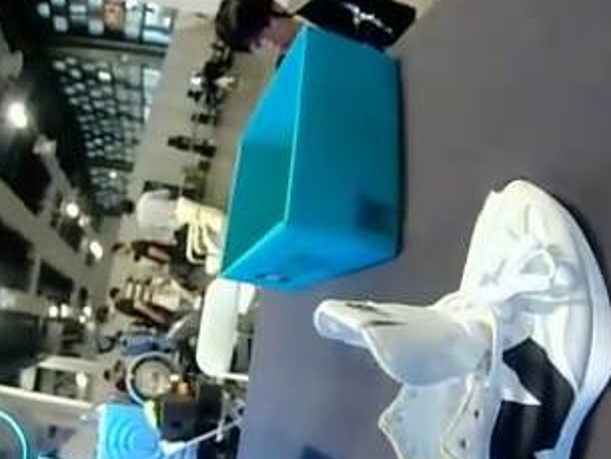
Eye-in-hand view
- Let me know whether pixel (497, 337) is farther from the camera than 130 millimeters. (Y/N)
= Y
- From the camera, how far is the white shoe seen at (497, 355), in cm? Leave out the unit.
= 20.1
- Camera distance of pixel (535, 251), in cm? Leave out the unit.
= 22.0
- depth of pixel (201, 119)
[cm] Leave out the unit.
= 649.4
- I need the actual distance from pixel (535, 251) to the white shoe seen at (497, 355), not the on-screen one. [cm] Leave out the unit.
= 6.5
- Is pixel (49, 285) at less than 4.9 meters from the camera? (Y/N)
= N
